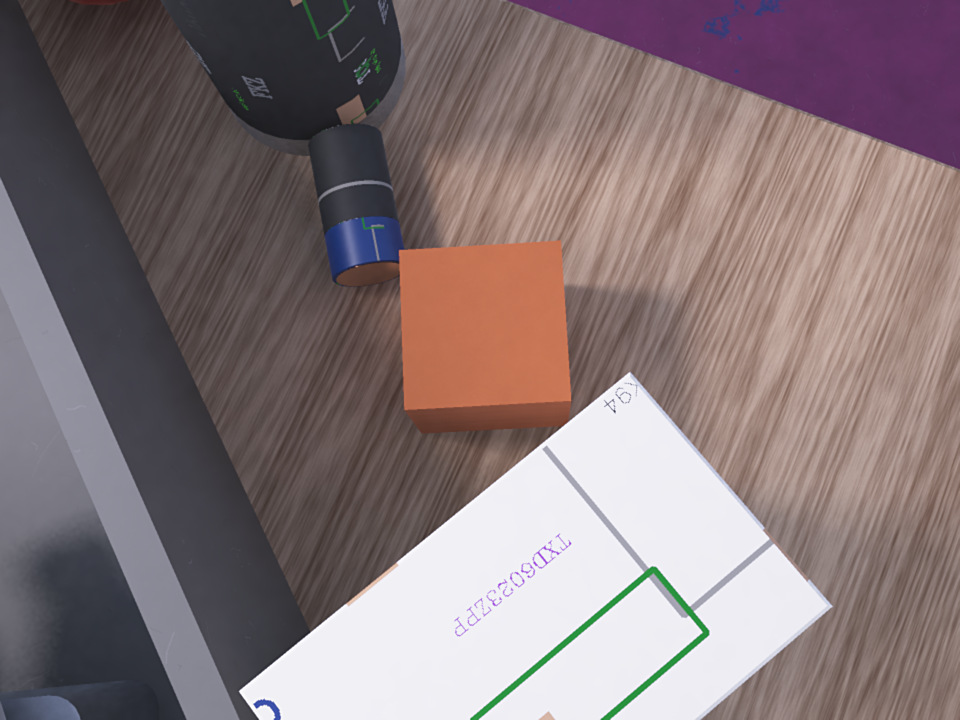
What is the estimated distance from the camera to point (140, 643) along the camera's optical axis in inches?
14.92

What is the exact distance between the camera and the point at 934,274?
15.48 inches

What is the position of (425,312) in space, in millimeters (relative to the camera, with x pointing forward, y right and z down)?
(349, -17, -14)

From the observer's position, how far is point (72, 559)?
0.386m

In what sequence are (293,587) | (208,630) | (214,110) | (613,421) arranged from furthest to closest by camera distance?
(214,110) → (293,587) → (208,630) → (613,421)

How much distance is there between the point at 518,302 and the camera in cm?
34.8

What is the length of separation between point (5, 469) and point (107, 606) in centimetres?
6.0

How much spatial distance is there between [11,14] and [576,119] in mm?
204

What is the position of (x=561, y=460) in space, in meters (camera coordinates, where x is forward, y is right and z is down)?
(0.223, 0.016, 0.020)

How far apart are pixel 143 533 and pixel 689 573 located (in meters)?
0.129

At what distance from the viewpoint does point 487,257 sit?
351 mm

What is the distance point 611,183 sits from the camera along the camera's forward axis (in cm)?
40.6

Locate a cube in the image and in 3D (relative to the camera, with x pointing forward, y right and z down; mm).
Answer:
[484,337], at (346, 1, -7)

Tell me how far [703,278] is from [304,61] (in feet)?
0.502

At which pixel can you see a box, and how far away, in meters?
(563, 594), 0.218 meters

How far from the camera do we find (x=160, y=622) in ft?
0.867

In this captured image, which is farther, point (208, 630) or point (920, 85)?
point (920, 85)

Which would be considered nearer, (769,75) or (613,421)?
(613,421)

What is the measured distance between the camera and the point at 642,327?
39.5 centimetres
